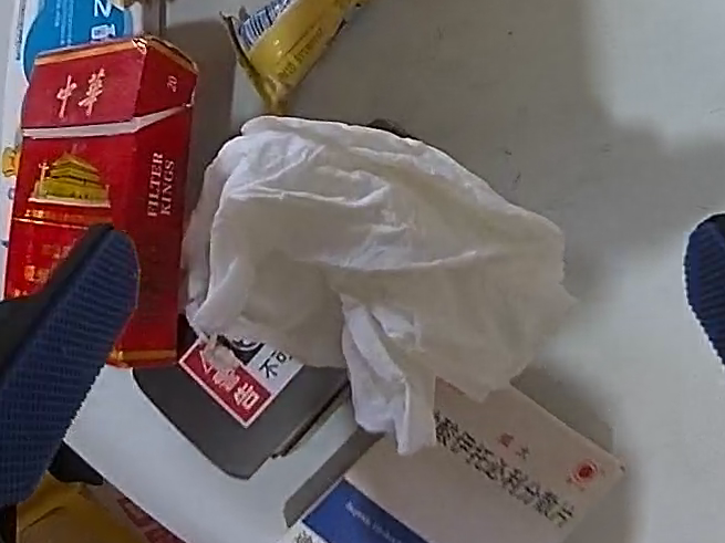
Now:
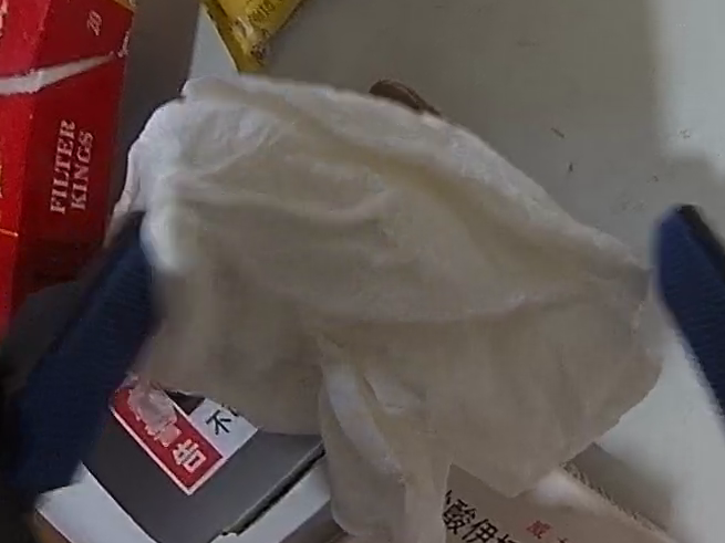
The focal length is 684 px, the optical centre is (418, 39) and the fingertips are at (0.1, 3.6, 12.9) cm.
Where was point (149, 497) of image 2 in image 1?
[214, 432]
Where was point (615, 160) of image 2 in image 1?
[551, 170]
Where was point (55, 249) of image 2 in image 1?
[153, 242]
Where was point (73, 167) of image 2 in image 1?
[162, 185]
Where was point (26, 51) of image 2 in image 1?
[126, 104]
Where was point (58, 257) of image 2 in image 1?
[154, 247]
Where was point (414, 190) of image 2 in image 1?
[401, 185]
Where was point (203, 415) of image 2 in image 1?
[259, 361]
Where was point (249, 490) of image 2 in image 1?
[293, 417]
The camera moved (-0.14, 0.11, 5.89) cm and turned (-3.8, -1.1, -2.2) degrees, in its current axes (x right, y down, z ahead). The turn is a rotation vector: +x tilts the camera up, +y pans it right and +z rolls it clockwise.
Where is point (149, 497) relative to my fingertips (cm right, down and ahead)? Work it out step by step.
In image 1: (214, 432)
Lens distortion: too large to triangulate
Depth by eye ≈ 11.2 cm
Right of the camera ≈ -5.7 cm
Down from the camera ≈ 9.7 cm
Offset = (right, down, depth) - fingertips = (-5.7, 9.7, 11.2) - (0.1, 3.6, 12.9) = (-5.8, 6.1, -1.7) cm
Between the fingers? no
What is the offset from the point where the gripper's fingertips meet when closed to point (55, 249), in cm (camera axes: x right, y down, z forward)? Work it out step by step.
In image 1: (153, 242)
Lens distortion: too large to triangulate
Depth by eye ≈ 11.0 cm
Right of the camera ≈ -6.8 cm
Down from the camera ≈ 3.9 cm
Offset = (right, down, depth) - fingertips = (-6.8, 3.9, 11.0) - (0.1, 3.6, 12.9) = (-6.9, 0.3, -1.9) cm
Between the fingers? no
